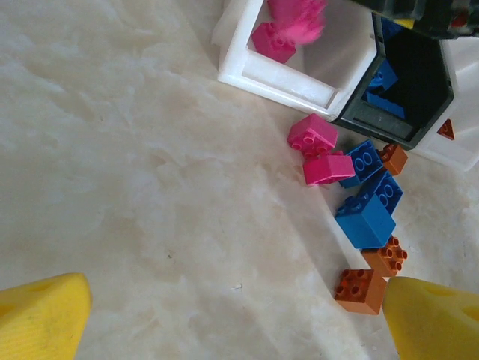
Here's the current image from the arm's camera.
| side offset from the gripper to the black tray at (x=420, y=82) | 20 cm to the right |
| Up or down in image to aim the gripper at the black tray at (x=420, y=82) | up |
